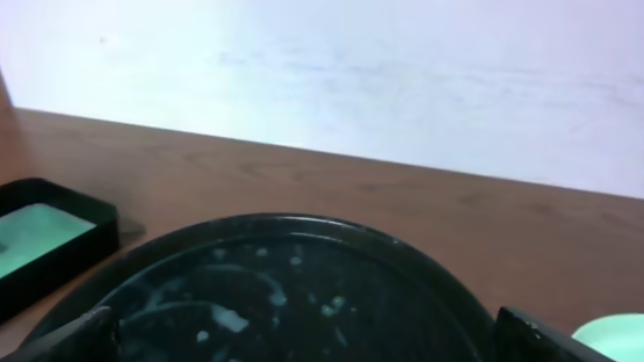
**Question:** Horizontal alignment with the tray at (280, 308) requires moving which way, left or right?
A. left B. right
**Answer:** A

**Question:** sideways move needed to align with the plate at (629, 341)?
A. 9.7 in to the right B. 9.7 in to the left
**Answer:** A

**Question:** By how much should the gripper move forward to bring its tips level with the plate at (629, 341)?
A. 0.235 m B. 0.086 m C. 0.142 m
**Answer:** C

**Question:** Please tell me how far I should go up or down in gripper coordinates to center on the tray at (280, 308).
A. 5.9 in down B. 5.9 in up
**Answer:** A

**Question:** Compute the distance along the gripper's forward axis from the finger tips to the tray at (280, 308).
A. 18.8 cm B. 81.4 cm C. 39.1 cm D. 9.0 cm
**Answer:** A

